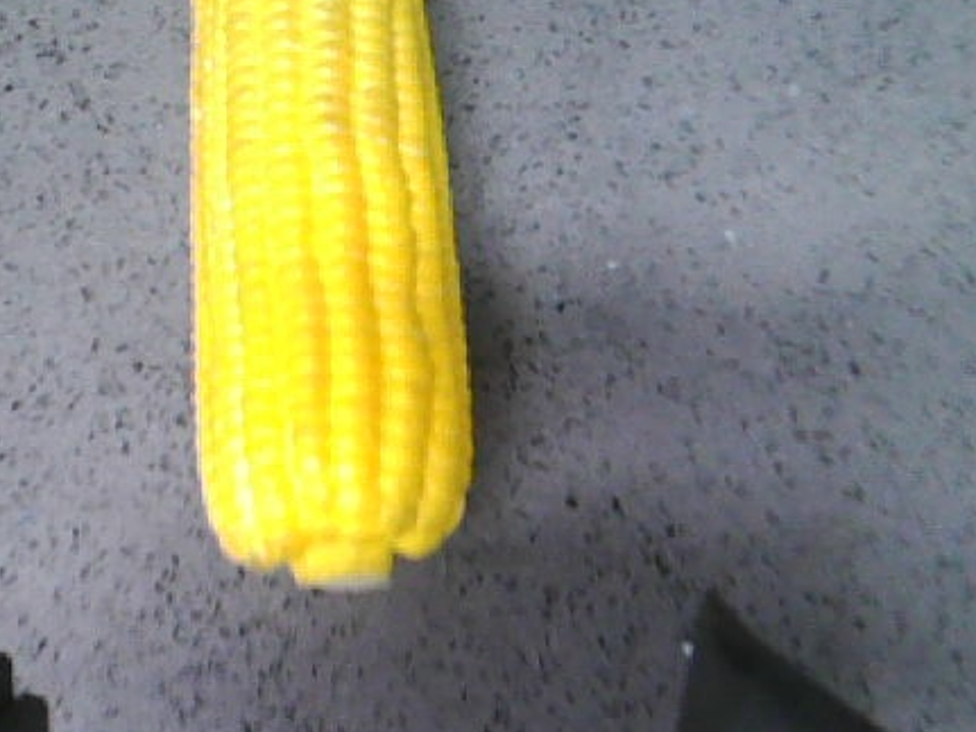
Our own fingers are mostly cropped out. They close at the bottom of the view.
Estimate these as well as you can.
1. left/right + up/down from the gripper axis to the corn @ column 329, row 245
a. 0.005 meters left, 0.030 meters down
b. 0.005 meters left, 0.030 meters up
b
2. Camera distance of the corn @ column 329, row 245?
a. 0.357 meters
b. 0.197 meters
b
